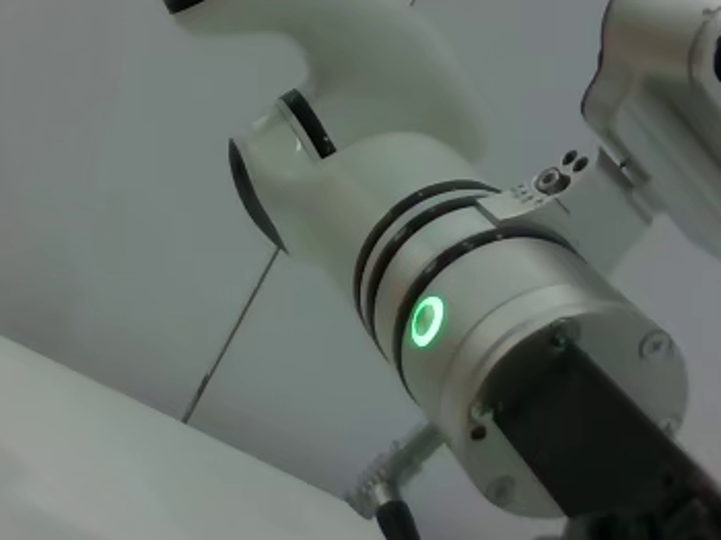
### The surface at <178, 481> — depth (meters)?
0.704m

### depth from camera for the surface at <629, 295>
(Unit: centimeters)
82.9cm

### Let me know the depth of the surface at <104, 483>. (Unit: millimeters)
651mm

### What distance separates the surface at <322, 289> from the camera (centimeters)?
80.7cm

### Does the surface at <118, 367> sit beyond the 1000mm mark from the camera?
No

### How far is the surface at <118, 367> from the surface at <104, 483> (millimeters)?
173mm

